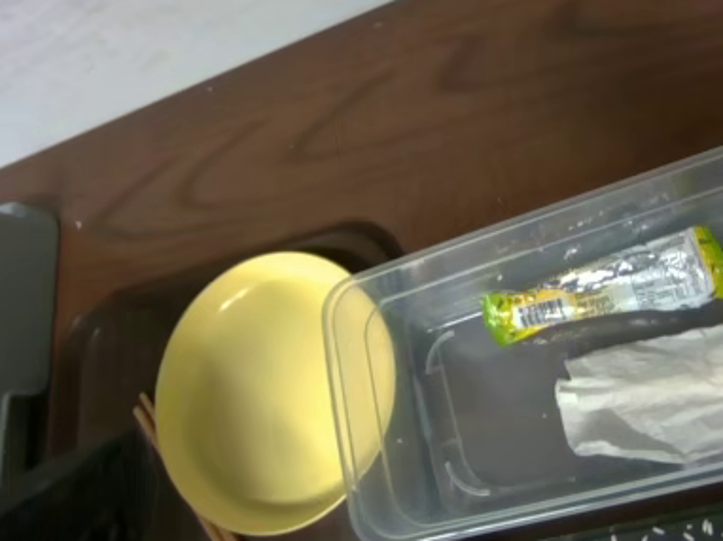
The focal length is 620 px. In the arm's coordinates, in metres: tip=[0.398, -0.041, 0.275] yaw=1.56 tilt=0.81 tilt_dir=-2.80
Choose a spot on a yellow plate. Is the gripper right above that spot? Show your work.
Yellow plate: pixel (246, 430)
Going straight down, the gripper lands at: (617, 469)
Offset right in the picture: about -0.249 m
Offset up in the picture: about 0.022 m
Picture right, in the arm's axes = (cos(yaw), sin(yaw)) = (cos(1.56), sin(1.56)) = (0.011, 1.000)
Picture up, in the arm's axes = (-sin(yaw), cos(yaw)) = (-1.000, 0.011)
Move = offset right * picture right + offset up * picture up = -0.249 * (0.011, 1.000) + 0.022 * (-1.000, 0.011) = (-0.025, -0.249) m
New position = tip + move = (0.398, -0.041) + (-0.025, -0.249) = (0.373, -0.290) m
Length of the move = sqrt((-0.025)^2 + (-0.249)^2) = 0.250 m
Lined up (within 0.02 m)? 0.250 >= 0.02, so no
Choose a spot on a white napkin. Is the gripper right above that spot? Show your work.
White napkin: pixel (684, 398)
Going straight down, the gripper lands at: (617, 469)
Offset right in the picture: about 0.039 m
Offset up in the picture: about 0.035 m
Picture right, in the arm's axes = (cos(yaw), sin(yaw)) = (cos(1.56), sin(1.56)) = (0.011, 1.000)
Picture up, in the arm's axes = (-sin(yaw), cos(yaw)) = (-1.000, 0.011)
Move = offset right * picture right + offset up * picture up = 0.039 * (0.011, 1.000) + 0.035 * (-1.000, 0.011) = (-0.035, 0.039) m
New position = tip + move = (0.398, -0.041) + (-0.035, 0.039) = (0.363, -0.002) m
Length of the move = sqrt((-0.035)^2 + 0.039^2) = 0.052 m
Lined up (within 0.02 m)? 0.052 >= 0.02, so no
